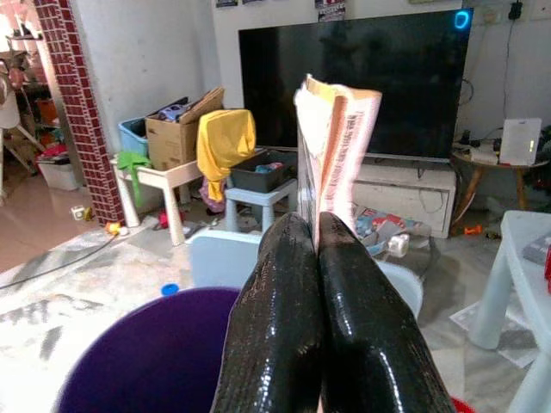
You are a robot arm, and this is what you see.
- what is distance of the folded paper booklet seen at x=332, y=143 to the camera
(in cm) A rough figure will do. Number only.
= 8
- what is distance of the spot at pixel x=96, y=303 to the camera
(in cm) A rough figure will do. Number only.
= 137
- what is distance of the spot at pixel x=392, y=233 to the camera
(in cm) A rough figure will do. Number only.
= 139
